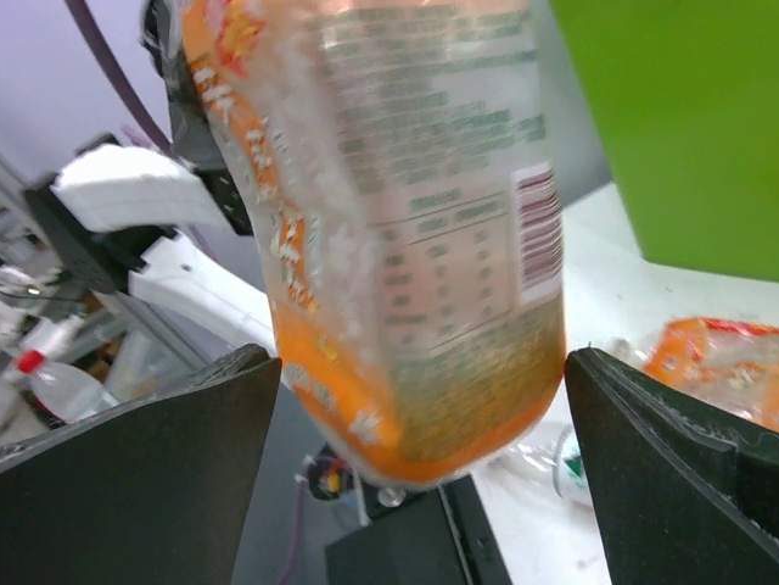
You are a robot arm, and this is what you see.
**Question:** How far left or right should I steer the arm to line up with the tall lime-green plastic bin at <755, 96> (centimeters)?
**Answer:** Right by 26.4 cm

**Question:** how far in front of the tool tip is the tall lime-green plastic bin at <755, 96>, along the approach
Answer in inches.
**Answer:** Approximately 12.1 in

